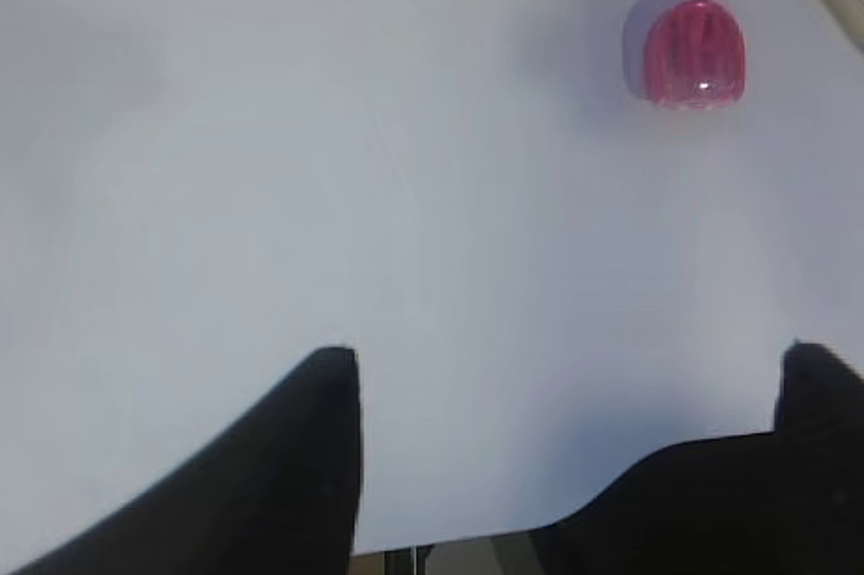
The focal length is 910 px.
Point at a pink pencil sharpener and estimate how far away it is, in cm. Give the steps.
Position in the image: (695, 58)
Edge pixels: (695, 0), (695, 107)
Span in the image = 107 - 0 = 107 px
Physical span ≈ 4.0 cm
Depth = focal length * physical span / span in the image = 910 * 4.0 / 107 = 34.0 cm
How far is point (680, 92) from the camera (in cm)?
34.7
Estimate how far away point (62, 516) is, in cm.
31.1
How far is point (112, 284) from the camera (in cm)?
31.6
